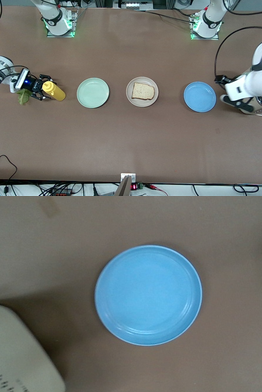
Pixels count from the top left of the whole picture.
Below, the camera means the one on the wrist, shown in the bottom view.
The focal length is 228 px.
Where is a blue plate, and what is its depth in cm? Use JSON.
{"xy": [149, 295], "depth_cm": 43.7}
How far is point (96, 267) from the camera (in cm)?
41.3
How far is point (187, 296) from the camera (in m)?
0.44
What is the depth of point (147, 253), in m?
0.40
